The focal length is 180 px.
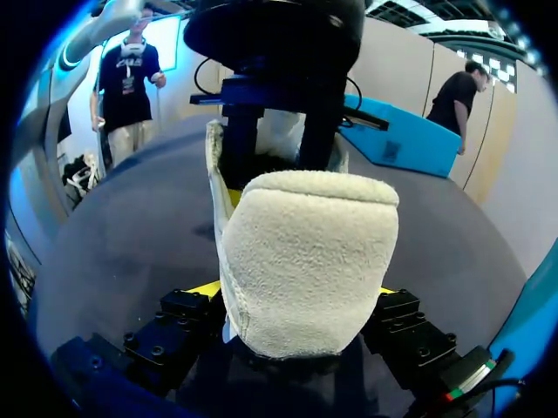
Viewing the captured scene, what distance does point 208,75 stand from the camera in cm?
133.0

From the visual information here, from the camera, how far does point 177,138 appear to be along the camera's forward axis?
17.46 inches

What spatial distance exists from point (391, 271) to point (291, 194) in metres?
0.16

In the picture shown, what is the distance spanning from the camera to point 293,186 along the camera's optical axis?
0.172ft

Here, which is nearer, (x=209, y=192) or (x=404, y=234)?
(x=404, y=234)

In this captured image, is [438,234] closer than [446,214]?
Yes

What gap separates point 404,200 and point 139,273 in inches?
14.75

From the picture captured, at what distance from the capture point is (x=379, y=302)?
0.233 feet

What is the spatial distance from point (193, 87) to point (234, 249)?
82.23 inches

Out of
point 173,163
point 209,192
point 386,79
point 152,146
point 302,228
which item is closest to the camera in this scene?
point 302,228

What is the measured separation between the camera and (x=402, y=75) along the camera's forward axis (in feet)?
3.83

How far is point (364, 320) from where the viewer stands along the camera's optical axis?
61mm

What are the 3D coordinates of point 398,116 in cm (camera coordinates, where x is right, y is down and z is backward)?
(22.5, -20.5, -29.6)

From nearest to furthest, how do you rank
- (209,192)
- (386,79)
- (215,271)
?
(215,271) → (209,192) → (386,79)

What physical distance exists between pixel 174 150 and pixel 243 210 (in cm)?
43.3

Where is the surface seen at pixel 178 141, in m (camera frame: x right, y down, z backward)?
(-0.316, -0.204, -0.415)

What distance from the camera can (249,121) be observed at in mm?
106

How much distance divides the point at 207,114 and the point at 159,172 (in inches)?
25.31

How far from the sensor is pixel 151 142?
427 millimetres

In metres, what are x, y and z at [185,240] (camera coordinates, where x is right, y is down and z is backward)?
(-0.109, 0.027, -0.166)

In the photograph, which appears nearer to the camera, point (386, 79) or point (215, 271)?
point (215, 271)

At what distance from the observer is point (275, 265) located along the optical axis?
5.5 cm

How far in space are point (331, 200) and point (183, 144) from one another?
1.563 feet
